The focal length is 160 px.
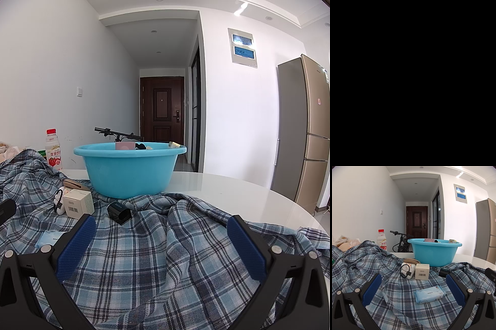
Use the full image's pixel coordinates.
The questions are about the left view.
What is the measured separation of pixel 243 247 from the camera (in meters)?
0.075

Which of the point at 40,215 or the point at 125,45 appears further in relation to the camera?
the point at 125,45

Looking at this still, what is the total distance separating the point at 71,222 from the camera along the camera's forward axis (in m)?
0.261

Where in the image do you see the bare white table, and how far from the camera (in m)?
[237,195], 0.399 m

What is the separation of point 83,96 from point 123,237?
160.4 centimetres

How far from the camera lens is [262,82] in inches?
52.44

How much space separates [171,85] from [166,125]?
114.5 centimetres

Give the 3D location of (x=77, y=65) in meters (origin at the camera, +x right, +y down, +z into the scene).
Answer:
(-0.843, -0.981, 1.111)

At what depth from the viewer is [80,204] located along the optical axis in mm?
262

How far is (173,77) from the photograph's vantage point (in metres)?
3.793

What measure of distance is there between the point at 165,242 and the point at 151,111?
423.8 centimetres

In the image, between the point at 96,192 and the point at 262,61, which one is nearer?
the point at 96,192

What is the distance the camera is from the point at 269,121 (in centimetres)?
145.4

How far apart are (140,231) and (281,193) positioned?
6.051ft

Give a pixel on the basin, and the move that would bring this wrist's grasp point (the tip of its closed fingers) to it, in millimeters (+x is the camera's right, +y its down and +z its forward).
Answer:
(130,170), offset (-66, -30, 180)

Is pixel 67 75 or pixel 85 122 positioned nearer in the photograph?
pixel 67 75

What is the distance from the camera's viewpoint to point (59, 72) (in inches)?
35.54

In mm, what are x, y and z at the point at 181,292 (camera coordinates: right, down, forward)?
(22, 153, 141)

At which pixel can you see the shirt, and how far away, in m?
[161,254], 0.207 m

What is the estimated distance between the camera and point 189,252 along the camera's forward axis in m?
0.190

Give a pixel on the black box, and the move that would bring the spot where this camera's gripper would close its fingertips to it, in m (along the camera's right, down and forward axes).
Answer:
(119, 209), offset (-0.082, 0.043, 0.147)
